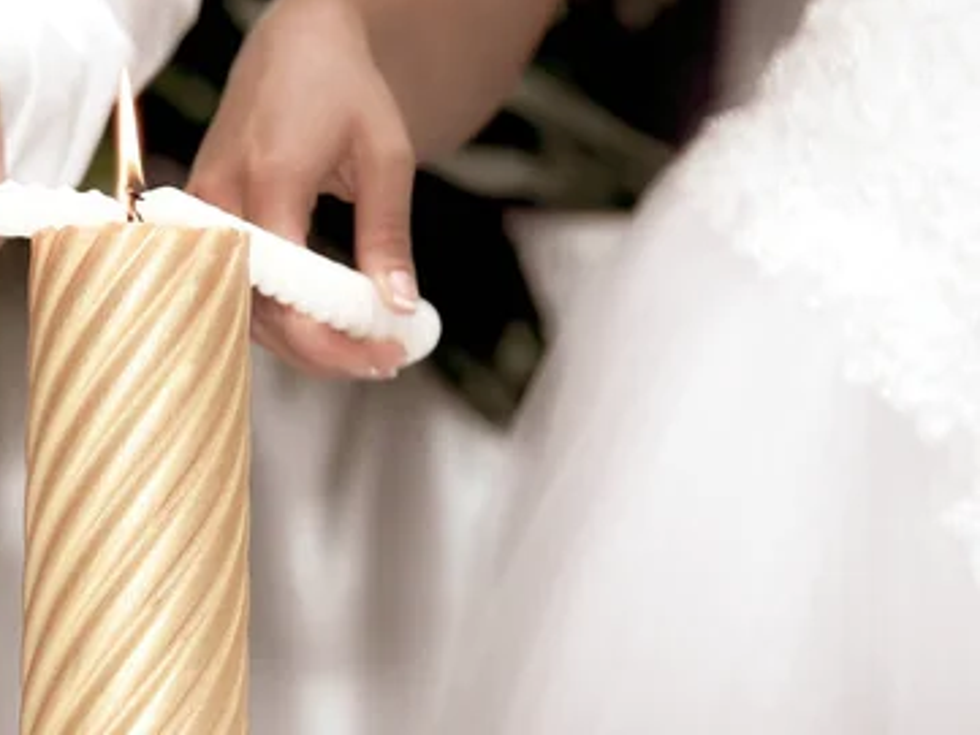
For this photo, is the white candle held in hand seen at 305,277 or the spot at pixel 842,58 closer to the camera?
=> the white candle held in hand seen at 305,277
What depth would a depth sensor at the camera report for the spot at pixel 571,500?
=> 141 cm
What's the depth of the spot at pixel 978,310 in this frame?
=> 131 cm
From where this photo was taken, how far away is the spot at pixel 354,126?
=> 145 cm
